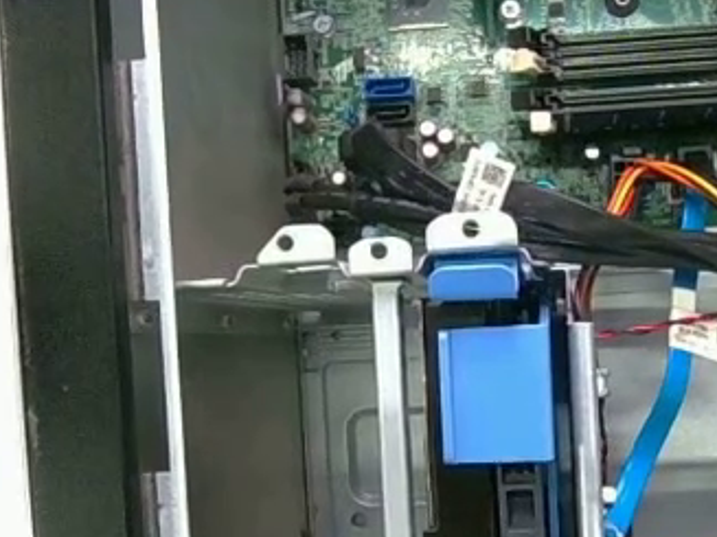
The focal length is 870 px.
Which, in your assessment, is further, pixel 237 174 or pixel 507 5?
pixel 507 5

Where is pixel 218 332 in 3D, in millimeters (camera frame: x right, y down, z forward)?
(-38, 18, 247)

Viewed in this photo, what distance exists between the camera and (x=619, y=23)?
302 millimetres

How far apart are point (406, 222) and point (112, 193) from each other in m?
0.11

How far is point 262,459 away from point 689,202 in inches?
6.04

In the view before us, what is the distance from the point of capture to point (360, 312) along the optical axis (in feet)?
1.07

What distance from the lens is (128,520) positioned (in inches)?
6.37

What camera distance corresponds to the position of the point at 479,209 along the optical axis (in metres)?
0.24

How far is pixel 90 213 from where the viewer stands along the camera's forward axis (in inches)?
6.55

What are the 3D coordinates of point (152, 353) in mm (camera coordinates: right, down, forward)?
(-38, 16, 168)

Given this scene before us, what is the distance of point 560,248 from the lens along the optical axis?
0.792 feet

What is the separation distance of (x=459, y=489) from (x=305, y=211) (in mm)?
158

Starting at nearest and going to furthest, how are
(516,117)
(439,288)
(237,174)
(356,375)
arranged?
(439,288)
(237,174)
(516,117)
(356,375)

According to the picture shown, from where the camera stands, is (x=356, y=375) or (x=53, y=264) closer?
(x=53, y=264)

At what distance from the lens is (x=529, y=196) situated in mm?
236

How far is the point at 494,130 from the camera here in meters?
0.31

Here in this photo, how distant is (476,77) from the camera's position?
1.020 feet

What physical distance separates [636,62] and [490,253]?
0.513 ft

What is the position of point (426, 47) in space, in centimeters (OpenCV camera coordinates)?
(2.5, -7.8, 31.6)

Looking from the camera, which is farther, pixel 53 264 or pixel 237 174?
pixel 237 174

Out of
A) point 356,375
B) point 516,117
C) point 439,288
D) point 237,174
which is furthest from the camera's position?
point 356,375

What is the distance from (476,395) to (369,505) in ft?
0.57
